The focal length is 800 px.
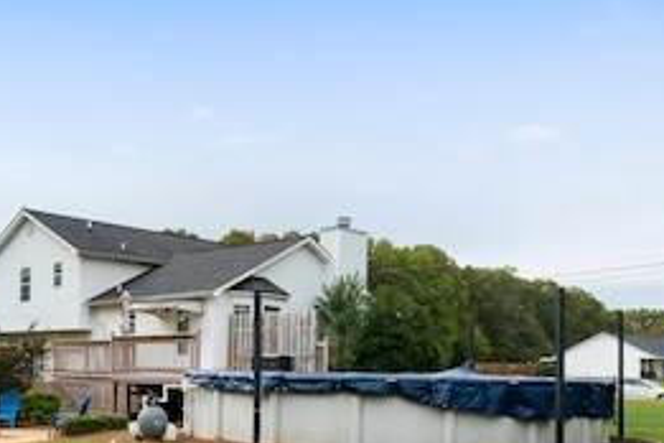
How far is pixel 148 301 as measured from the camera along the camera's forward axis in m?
26.2

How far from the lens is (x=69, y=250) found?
2759cm

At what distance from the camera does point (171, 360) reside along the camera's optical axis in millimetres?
18008

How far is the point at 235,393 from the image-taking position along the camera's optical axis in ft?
47.4

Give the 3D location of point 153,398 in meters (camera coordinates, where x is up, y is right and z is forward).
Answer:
(-4.29, -4.33, 18.64)

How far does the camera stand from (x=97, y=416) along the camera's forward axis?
16499 millimetres

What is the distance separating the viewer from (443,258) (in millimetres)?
53885

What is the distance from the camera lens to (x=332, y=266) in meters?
30.0

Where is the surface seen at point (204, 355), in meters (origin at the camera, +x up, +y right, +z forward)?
(-4.20, -4.00, 24.44)

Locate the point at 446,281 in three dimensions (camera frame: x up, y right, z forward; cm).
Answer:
(-387, 676, 5033)

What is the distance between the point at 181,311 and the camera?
2589 cm

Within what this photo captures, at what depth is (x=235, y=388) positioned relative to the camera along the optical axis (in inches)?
567
